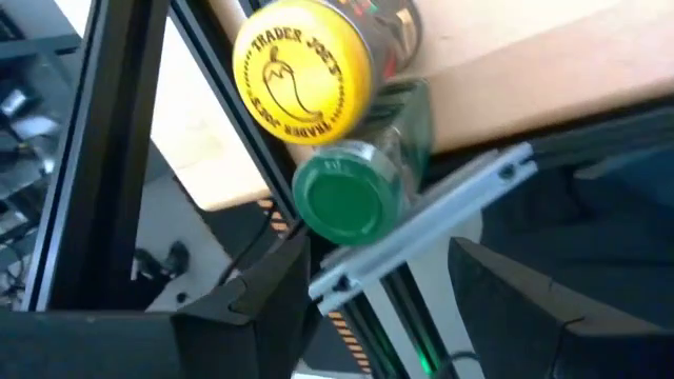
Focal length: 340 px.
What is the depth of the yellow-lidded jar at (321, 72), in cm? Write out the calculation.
Physical size ≈ 4.7 cm
Opposite edges: (234, 72), (371, 72)
Size in the image = 371 − 234 = 137 px
Depth = focal length × physical size / size in the image = 340 × 4.7 / 137 = 11.7 cm
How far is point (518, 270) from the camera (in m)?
0.08
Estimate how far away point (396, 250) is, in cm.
18.4
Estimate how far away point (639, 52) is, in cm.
16.5
